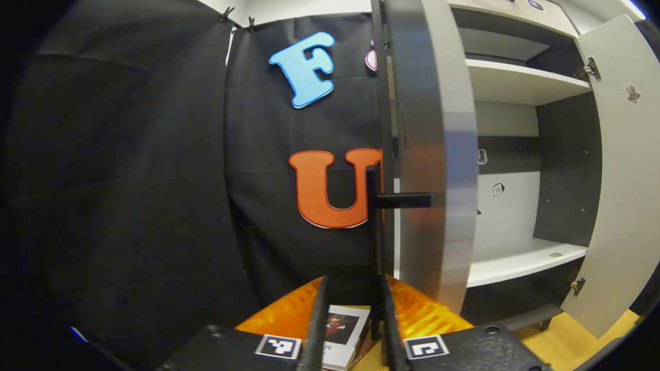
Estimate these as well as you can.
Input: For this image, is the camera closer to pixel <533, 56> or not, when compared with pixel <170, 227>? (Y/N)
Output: Y
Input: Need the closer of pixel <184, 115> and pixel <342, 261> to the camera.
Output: Pixel <184, 115>
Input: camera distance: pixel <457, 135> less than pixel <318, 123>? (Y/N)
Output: Y
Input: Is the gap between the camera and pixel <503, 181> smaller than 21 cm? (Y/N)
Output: N
